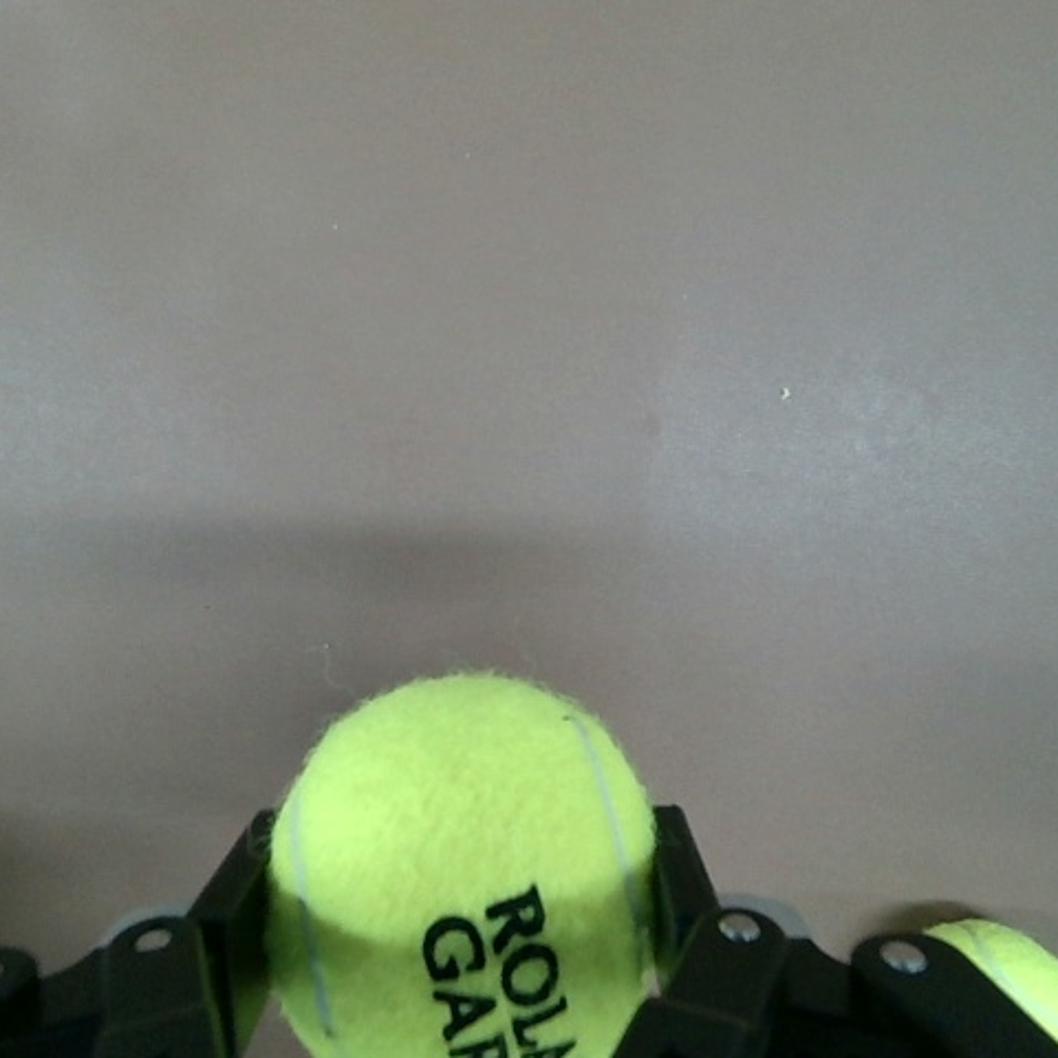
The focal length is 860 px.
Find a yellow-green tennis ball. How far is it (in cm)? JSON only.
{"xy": [463, 836], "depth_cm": 11.7}
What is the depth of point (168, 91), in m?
0.375
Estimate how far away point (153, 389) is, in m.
0.381
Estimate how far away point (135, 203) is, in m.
0.379
